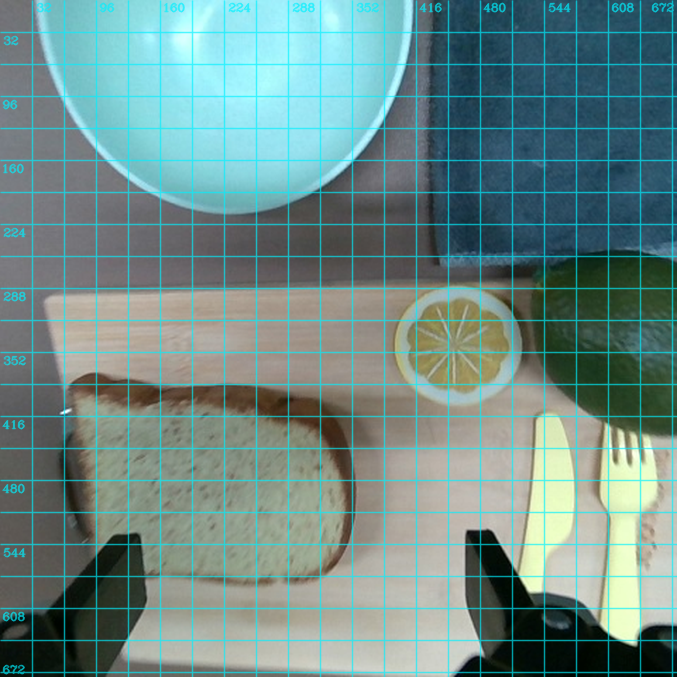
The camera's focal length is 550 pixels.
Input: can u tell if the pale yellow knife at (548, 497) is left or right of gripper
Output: right
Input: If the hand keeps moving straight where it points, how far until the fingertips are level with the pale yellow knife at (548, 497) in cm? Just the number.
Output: 10.7
